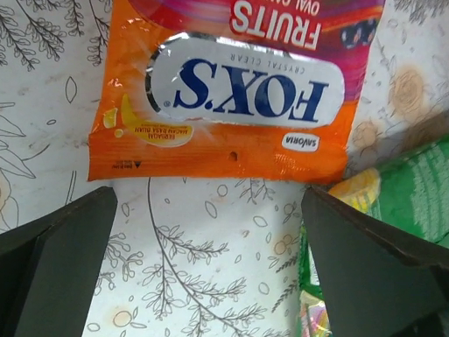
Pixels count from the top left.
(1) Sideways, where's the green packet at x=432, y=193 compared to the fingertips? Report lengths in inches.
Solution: Maybe 5.1 in right.
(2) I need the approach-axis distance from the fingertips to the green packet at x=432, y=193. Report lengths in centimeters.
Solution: Something like 2.5 cm.
